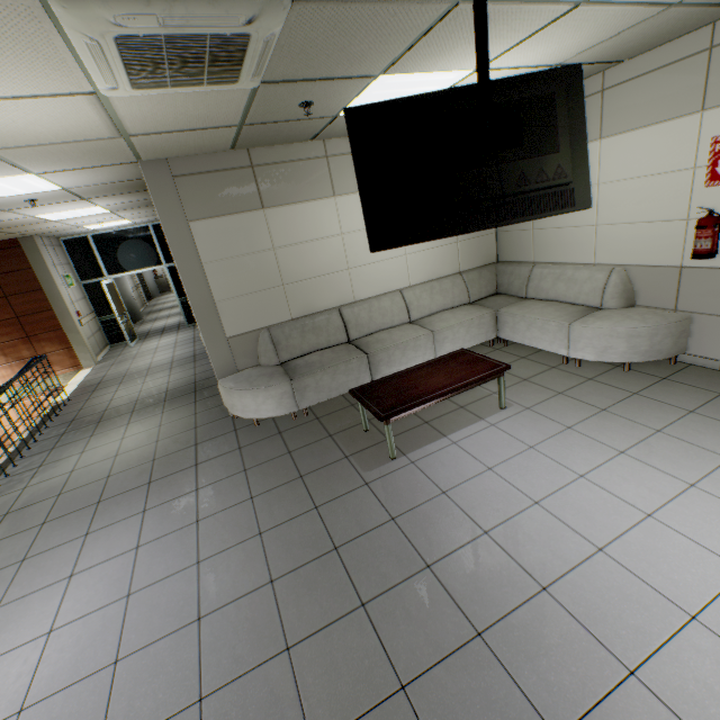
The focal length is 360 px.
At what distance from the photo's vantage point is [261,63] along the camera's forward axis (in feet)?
7.23

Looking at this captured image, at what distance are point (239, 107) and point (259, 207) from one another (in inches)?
66.1

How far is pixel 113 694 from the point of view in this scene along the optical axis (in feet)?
6.85

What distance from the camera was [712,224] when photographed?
355 cm

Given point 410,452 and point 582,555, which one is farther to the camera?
point 410,452

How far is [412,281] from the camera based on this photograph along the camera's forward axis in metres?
5.84

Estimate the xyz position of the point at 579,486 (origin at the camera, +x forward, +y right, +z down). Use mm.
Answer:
(2854, 1743, 1003)

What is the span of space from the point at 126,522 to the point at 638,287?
248 inches

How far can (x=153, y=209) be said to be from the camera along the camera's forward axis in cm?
811

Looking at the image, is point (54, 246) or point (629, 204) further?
point (54, 246)

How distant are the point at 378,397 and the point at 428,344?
1.77m

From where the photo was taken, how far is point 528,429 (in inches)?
143

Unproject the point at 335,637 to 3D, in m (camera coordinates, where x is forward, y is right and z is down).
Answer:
(2.15, -0.14, 1.66)

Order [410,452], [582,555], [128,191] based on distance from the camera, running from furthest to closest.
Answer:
[128,191], [410,452], [582,555]

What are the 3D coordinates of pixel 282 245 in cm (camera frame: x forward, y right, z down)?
(488, -104, -155)

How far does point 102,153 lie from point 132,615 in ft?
13.1

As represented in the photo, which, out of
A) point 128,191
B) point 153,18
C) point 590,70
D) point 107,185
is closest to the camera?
point 153,18

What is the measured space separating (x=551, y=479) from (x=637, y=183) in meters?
3.63

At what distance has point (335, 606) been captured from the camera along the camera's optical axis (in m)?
2.32

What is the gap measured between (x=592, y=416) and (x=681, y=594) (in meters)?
1.86

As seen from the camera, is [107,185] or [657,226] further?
[107,185]

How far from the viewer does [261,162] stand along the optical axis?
178 inches

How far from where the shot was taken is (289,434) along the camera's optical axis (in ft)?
14.4
